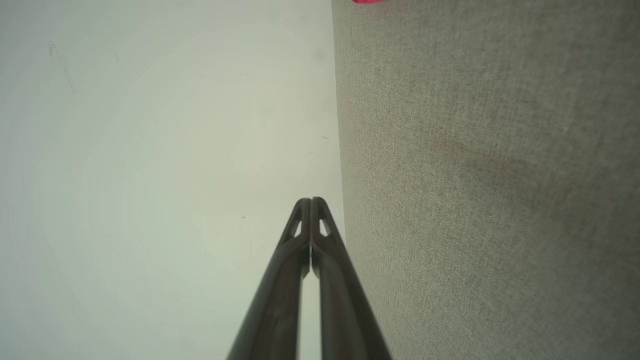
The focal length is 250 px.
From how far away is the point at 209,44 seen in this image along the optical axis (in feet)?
1.243

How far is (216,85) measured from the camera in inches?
15.65

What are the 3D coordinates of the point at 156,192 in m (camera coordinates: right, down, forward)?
(-0.290, 0.025, 0.436)

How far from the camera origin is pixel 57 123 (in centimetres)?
38.3

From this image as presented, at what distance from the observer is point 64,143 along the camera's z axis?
0.394 m

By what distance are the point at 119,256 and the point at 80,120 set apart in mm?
262

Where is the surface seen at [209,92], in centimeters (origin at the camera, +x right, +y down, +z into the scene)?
(-17.9, -14.2, 40.0)

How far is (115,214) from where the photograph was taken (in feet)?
1.444

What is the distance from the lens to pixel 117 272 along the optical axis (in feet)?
1.571

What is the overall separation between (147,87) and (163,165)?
0.128 m

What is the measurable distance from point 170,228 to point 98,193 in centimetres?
13.4

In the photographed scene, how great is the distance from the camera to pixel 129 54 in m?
0.364

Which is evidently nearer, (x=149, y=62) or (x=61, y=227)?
(x=149, y=62)

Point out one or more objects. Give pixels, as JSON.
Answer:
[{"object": "garment", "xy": [368, 1]}]

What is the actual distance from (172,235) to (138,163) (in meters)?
0.148

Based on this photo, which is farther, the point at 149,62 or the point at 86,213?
the point at 86,213

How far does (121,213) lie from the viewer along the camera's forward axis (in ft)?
1.442
